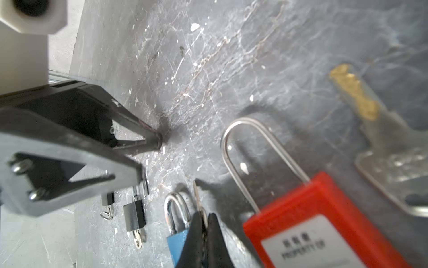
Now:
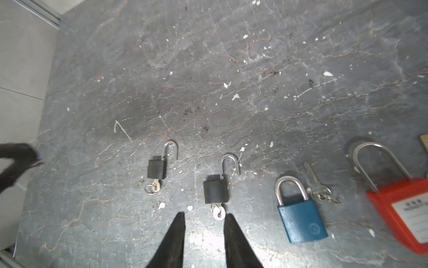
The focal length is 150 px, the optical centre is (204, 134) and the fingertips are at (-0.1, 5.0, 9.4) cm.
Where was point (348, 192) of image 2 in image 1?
[239, 210]
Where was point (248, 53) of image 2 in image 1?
[137, 45]
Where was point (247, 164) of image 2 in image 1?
[152, 180]
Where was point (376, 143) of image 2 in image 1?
[245, 119]
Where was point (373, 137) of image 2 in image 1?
[256, 104]
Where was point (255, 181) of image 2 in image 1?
[159, 200]
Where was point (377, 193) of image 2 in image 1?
[253, 217]
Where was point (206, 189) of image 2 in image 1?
[125, 215]
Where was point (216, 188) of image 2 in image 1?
[128, 213]
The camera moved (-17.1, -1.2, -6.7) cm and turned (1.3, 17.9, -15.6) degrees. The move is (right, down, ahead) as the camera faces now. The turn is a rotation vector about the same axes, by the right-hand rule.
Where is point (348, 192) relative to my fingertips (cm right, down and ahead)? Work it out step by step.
Match in image 1: (239, 210)
Lens distortion: small
With the camera's turn undone = (239, 210) rotated by (-1.3, -17.9, 15.6) degrees = (170, 214)
Disparity in x = 170 − 348 = -178 px
Pixels from centre = 170 − 204 = -34 px
Depth = (focal length × move right − pixels from centre × move ahead) / disparity = (150 × (-17.1) − (-34) × (-6.7)) / (-178) = (-2565 − 227.8) / (-178) = -2792.8 / (-178) = 15.7 cm
Right of the camera ≈ 15.2 cm
Down from the camera ≈ 5.7 cm
Offset = (right, down, depth) − fingertips = (15.2, 5.7, 15.7) − (-0.1, 5.0, 9.4) = (15.3, 0.7, 6.3) cm
Between the fingers? no
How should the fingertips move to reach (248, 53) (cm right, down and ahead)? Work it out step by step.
Match in image 1: (137, 45)
Lens distortion: small
With the camera's turn undone = (137, 45) rotated by (-1.3, -17.9, 15.6) degrees = (106, 9)
Disparity in x = 106 − 248 = -142 px
Pixels from centre = 106 − 204 = -98 px
Depth = (focal length × move right − pixels from centre × move ahead) / disparity = (150 × (-17.1) − (-98) × (-6.7)) / (-142) = (-2565 − 656.6) / (-142) = -3221.6 / (-142) = 22.7 cm
Right of the camera ≈ 6.7 cm
Down from the camera ≈ -11.4 cm
Offset = (right, down, depth) − fingertips = (6.7, -11.4, 22.7) − (-0.1, 5.0, 9.4) = (6.8, -16.4, 13.3) cm
Between the fingers? no
